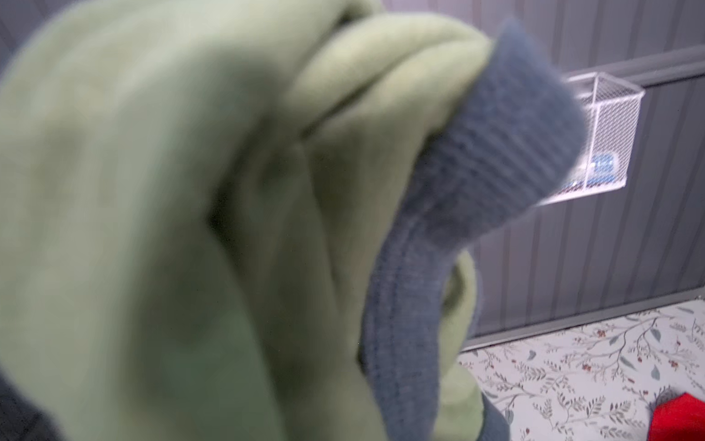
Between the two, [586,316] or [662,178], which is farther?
[586,316]

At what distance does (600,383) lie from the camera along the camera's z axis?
490mm

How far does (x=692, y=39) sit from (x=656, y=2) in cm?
8.7

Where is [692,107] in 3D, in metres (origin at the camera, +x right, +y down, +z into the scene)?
(0.542, -0.168, 0.447)

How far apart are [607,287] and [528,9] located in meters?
0.548

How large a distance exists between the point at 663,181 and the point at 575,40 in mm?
311

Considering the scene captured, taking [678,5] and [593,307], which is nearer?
[678,5]

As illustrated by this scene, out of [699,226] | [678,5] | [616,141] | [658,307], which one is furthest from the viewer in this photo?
[658,307]

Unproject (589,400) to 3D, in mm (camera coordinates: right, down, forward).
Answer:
(402, 285, 474)

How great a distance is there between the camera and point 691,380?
17.95 inches

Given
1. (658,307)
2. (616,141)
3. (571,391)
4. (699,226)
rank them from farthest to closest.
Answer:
(658,307) > (699,226) > (571,391) > (616,141)

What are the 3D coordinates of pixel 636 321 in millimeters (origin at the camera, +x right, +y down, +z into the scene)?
(579, 193, 566)

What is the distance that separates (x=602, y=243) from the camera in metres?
0.558

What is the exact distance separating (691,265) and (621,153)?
0.471 meters

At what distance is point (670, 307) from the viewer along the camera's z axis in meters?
0.571

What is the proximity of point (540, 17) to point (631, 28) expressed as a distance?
13.7 centimetres

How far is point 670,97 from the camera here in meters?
0.440

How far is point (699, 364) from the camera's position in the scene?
18.58 inches

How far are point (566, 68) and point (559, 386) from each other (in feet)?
1.616

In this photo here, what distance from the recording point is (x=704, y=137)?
0.467 meters

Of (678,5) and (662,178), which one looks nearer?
(678,5)

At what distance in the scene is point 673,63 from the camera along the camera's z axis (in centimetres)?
41.3

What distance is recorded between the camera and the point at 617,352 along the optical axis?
1.728 ft
